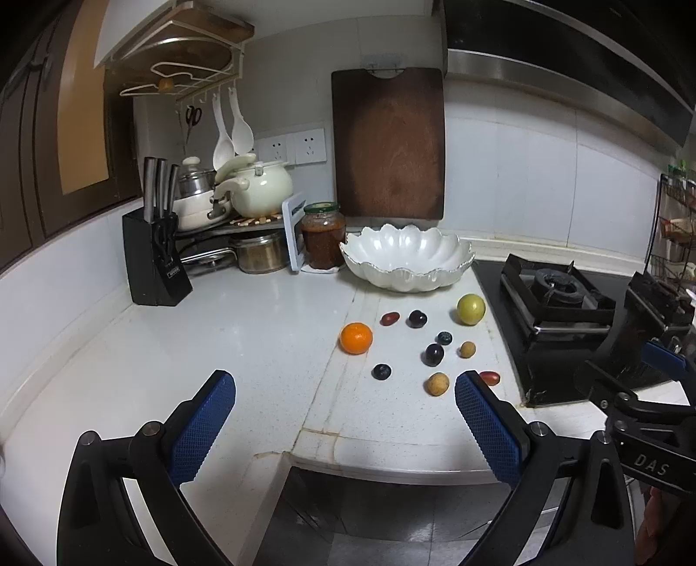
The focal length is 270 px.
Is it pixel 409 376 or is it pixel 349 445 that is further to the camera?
pixel 409 376

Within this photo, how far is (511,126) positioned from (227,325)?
78.3 cm

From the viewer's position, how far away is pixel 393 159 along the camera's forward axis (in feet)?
1.863

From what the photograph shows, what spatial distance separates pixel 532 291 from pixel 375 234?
0.390 meters

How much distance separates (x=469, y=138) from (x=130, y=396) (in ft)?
2.820

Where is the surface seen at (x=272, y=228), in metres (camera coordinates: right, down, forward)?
(-0.152, -0.143, 0.547)

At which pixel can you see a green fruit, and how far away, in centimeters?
(471, 308), 37.9 centimeters

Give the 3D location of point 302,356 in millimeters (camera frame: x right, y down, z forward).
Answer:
(-59, 87, 372)

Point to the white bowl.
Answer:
(407, 261)

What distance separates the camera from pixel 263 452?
0.785 feet

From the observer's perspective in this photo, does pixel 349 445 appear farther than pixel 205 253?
No

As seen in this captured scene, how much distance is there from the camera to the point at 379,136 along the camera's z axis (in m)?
0.546

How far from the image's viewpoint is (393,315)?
1.383ft

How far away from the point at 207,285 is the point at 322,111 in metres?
0.525

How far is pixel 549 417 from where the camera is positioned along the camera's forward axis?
0.224 meters

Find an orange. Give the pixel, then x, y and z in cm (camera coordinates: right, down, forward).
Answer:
(356,338), at (1.6, 5.7, 35.4)

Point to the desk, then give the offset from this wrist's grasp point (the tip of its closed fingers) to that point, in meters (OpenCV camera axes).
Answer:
[244,331], offset (-0.170, 0.027, 0.303)

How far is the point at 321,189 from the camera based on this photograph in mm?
673

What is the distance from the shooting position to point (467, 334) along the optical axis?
381 millimetres

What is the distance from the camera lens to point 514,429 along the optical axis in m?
0.065

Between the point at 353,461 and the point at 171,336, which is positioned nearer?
the point at 353,461
